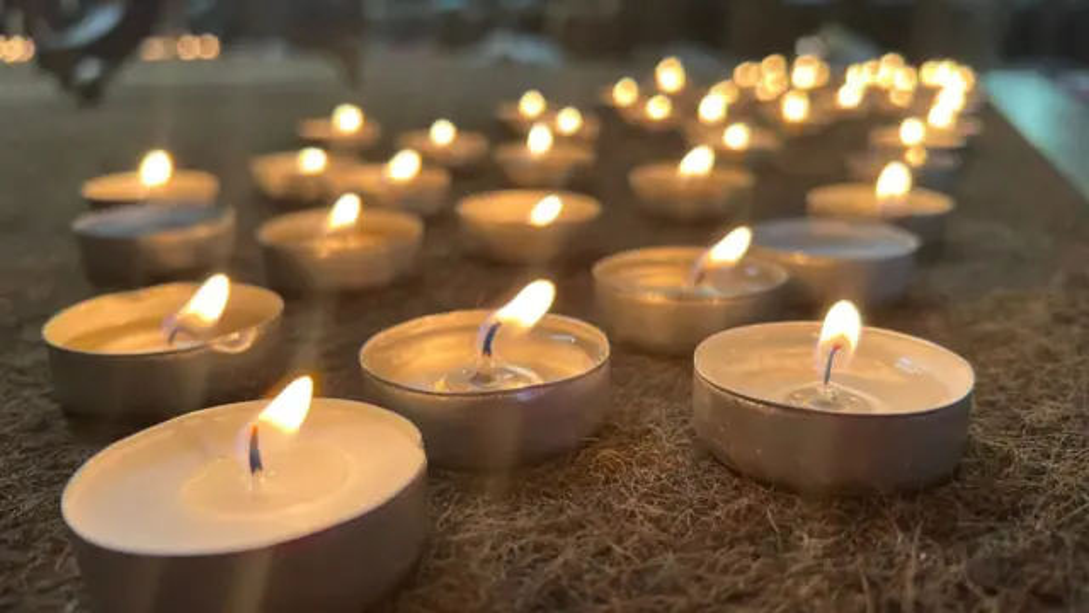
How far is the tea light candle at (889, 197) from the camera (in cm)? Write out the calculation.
Edges: (807, 193), (945, 228)
Real size ≈ 3.8 cm
Size in pixels = √((945 - 807)² + (228 - 193)²) = 142 px
Focal length ≈ 1410 px
Distance from the camera = focal length · real size / size in pixels = 1410 · 3.8 / 142 = 37.7 cm
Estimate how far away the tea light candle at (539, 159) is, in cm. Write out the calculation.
Edges: (494, 156), (596, 156)
Real size ≈ 3.1 cm
Size in pixels = 596 - 494 = 102 px
Distance from the camera = focal length · real size / size in pixels = 1410 · 3.1 / 102 = 42.9 cm
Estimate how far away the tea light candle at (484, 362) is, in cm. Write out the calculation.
Edges: (375, 402), (604, 332)
Real size ≈ 4.3 cm
Size in pixels = √((604 - 375)² + (402 - 332)²) = 239 px
Distance from the camera = focal length · real size / size in pixels = 1410 · 4.3 / 239 = 25.4 cm
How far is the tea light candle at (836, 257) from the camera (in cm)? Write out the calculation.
Edges: (752, 248), (914, 260)
Real size ≈ 3.6 cm
Size in pixels = √((914 - 752)² + (260 - 248)²) = 162 px
Distance from the camera = focal length · real size / size in pixels = 1410 · 3.6 / 162 = 31.3 cm
